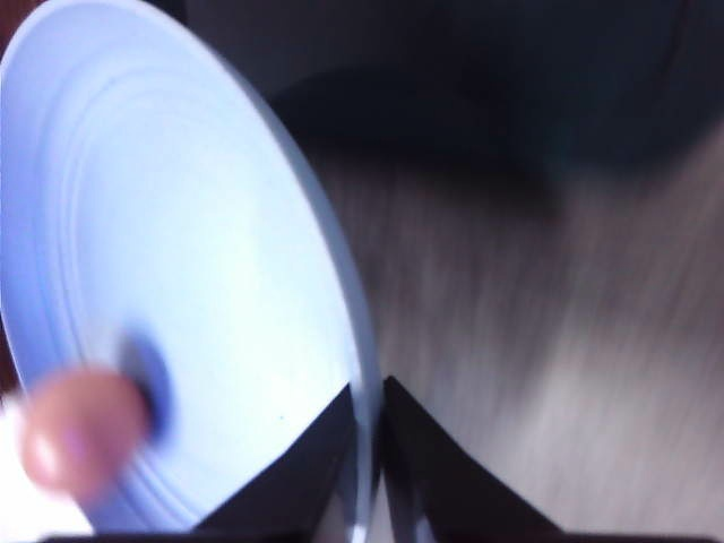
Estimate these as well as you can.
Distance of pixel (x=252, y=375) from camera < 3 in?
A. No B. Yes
A

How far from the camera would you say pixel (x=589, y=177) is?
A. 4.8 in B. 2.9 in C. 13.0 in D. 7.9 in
A

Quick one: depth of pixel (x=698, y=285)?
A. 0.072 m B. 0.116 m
B

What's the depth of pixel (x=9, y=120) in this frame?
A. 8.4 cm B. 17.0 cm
B

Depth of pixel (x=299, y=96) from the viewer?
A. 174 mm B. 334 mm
A

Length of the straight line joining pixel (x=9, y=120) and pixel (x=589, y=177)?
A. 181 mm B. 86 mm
A

